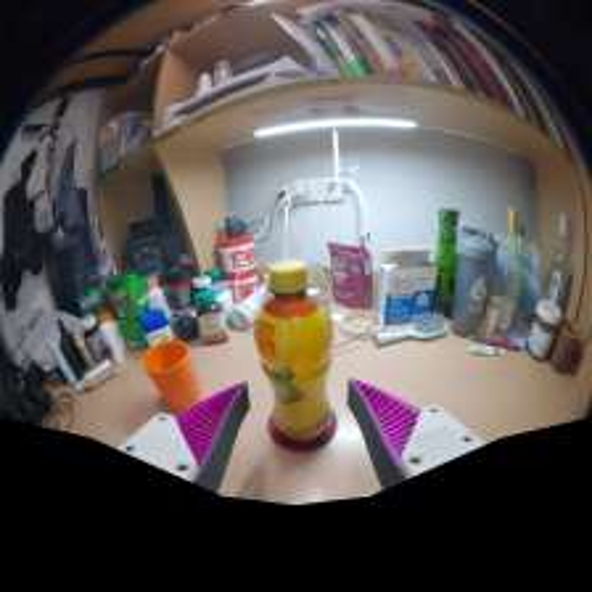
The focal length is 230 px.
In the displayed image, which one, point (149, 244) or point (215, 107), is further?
point (149, 244)

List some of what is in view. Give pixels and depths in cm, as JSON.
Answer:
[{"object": "pink pouch", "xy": [352, 273], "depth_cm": 51.4}, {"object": "desk", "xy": [477, 397], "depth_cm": 24.0}, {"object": "box", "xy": [408, 286], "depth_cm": 43.8}, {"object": "orange cup", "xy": [175, 373], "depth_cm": 24.9}]

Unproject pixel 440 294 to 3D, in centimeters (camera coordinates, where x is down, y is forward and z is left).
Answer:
(0.0, 45.3, -32.4)

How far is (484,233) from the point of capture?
12.29 inches

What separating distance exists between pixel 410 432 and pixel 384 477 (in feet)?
0.076

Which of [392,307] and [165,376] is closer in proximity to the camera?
[165,376]

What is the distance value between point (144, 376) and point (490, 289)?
706mm

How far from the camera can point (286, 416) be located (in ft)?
0.654

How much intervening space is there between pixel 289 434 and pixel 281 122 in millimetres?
545

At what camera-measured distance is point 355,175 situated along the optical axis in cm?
57.6

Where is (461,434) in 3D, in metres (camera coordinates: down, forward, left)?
(0.057, 0.061, -0.066)

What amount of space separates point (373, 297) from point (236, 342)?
360 millimetres

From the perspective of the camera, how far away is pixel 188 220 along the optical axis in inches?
19.96

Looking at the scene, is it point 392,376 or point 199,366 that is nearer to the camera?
point 392,376

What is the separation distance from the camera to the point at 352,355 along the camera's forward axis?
1.292ft

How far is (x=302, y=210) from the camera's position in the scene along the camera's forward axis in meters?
0.665

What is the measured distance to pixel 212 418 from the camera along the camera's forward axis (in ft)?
0.334

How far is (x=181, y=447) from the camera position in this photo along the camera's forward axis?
6.7cm
